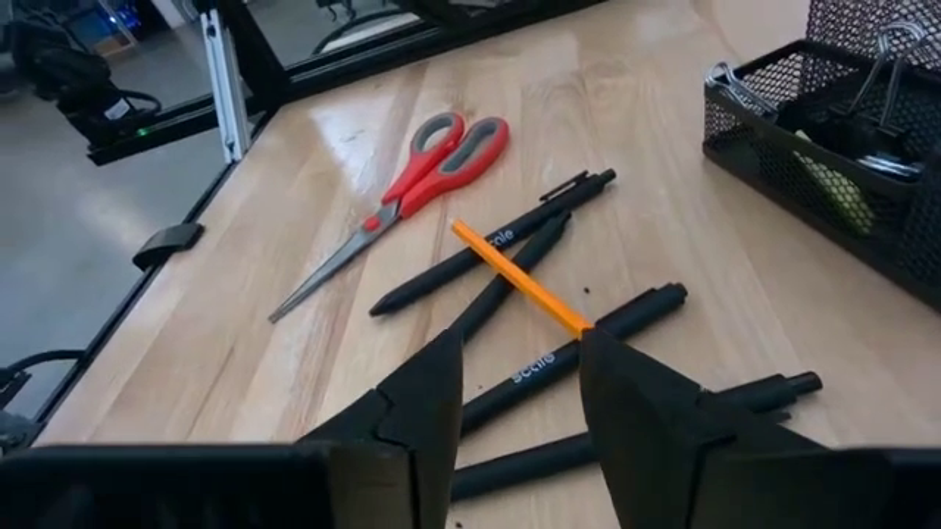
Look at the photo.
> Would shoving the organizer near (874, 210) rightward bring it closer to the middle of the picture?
no
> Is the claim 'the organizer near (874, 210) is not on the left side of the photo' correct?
yes
